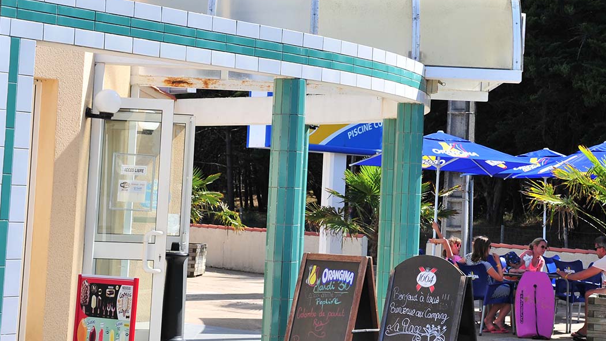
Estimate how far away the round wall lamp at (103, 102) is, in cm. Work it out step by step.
Opposite edges: (86, 108), (120, 108)
True size ≈ 27.2 cm
Size in pixels = 120 - 86 = 34 px
Focal length ≈ 900 px
Depth = focal length × true size / size in pixels = 900 × 27.2 / 34 = 720.0 cm
